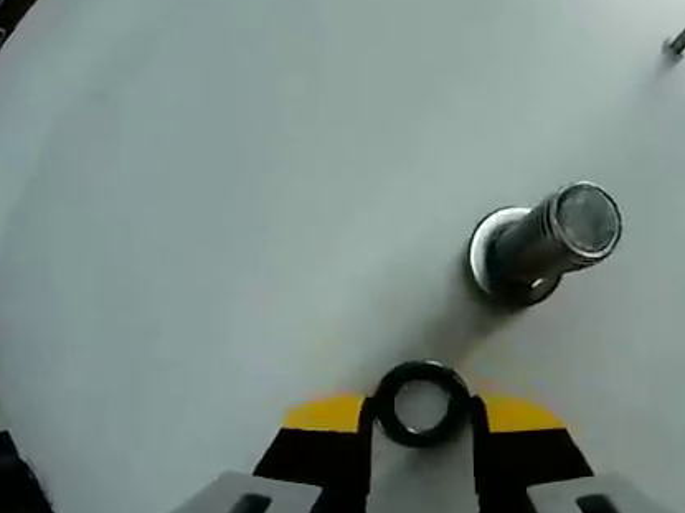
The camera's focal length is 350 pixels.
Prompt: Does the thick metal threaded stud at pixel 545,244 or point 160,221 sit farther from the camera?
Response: point 160,221

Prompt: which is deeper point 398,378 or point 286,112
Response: point 286,112

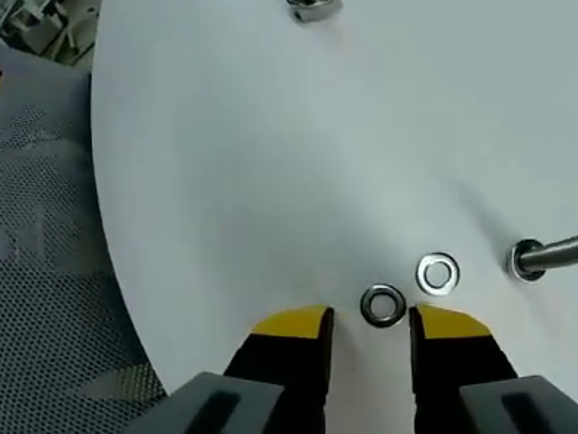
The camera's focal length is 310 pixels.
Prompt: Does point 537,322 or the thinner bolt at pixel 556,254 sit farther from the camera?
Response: point 537,322

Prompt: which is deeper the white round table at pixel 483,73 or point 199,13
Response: point 199,13

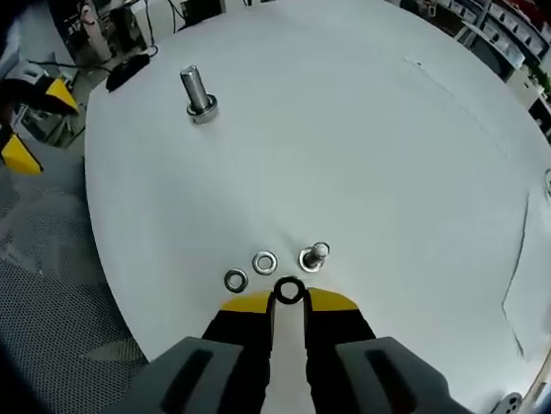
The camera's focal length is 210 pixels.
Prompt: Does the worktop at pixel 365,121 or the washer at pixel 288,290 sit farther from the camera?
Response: the worktop

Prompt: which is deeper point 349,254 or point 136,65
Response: point 136,65

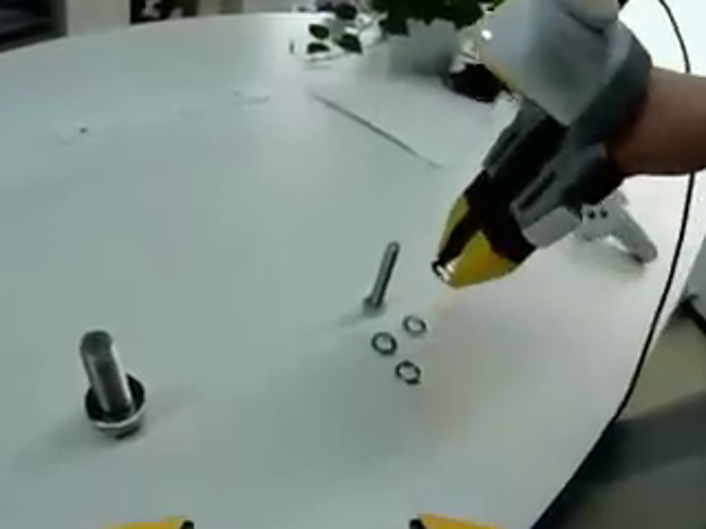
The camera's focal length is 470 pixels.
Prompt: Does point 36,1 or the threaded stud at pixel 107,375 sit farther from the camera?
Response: point 36,1

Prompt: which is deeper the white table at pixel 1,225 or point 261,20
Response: point 261,20

